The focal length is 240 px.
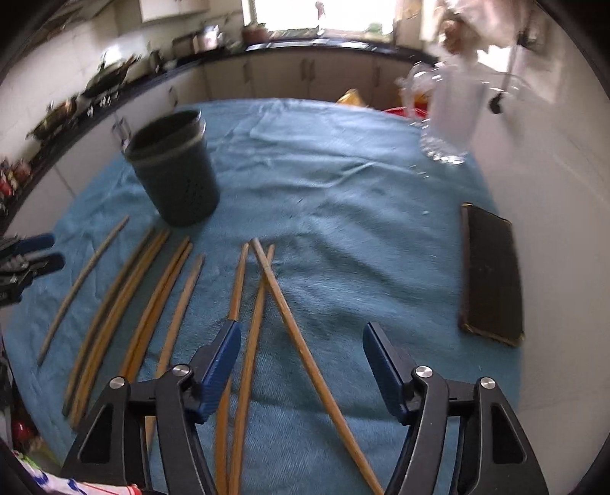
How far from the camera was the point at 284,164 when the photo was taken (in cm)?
27.2

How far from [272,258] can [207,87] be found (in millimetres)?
1689

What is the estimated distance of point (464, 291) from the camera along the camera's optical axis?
167 mm

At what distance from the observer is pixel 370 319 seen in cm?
16.7

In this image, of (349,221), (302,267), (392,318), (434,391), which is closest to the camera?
(434,391)

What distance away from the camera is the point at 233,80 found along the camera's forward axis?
3.713ft

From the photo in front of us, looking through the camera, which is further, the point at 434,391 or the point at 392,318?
the point at 392,318

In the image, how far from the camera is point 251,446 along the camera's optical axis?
11.8cm

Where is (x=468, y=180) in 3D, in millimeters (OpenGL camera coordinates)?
(243, 120, -260)

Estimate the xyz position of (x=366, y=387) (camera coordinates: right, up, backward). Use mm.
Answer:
(44, -85, -139)

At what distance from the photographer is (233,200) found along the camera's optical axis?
9.53 inches

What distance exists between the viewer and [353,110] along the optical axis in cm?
37.4

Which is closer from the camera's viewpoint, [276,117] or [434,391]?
[434,391]

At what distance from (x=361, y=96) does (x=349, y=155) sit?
1.152 metres

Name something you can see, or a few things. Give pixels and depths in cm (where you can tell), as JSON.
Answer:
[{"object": "glass jug", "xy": [450, 114]}, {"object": "dark flat case", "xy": [490, 274], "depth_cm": 17.1}, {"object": "holder", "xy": [175, 171], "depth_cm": 17.1}, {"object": "chopsticks", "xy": [153, 304], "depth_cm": 17.1}]

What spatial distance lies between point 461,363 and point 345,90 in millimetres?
1403

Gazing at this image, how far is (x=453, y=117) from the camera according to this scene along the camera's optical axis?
228 millimetres

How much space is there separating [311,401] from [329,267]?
10.6 cm
